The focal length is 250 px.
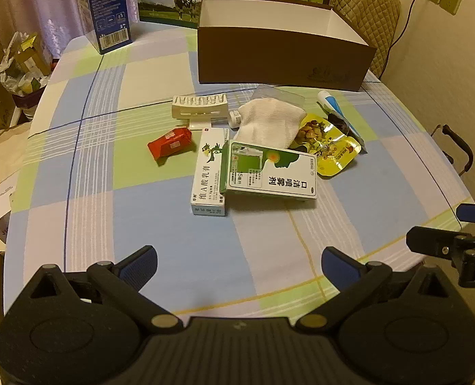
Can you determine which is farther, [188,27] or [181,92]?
[188,27]

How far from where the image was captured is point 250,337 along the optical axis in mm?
55

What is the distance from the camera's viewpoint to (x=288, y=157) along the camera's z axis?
0.950ft

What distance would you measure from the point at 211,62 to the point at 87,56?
1.239 feet

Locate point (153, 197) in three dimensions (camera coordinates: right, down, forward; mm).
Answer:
(-108, 6, 313)

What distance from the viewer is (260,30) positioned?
356 mm

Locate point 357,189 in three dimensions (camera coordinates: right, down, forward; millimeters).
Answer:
(172, -4, 337)

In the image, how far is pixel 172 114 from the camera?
14.20 inches

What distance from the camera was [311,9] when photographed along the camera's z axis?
20.01 inches

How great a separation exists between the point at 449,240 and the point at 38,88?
129.6 cm

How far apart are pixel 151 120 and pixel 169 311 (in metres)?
0.294

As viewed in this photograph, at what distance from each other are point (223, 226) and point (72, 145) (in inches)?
11.33

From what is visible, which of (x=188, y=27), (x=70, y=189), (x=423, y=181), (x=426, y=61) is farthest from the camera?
(x=426, y=61)

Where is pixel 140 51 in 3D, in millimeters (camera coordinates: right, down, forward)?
(-236, -341, 512)

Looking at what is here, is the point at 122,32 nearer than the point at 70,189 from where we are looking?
No

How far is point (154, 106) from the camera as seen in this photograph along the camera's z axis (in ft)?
1.337

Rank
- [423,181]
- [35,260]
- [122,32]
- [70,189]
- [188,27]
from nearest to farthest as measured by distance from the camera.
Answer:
[35,260], [70,189], [423,181], [122,32], [188,27]

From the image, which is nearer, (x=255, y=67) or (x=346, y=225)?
(x=346, y=225)

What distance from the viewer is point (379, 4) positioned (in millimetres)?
678

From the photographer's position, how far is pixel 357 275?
0.311 ft

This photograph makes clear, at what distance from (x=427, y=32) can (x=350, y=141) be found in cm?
86.7

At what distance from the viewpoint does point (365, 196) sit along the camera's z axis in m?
0.331

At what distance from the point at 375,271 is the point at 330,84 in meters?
0.471
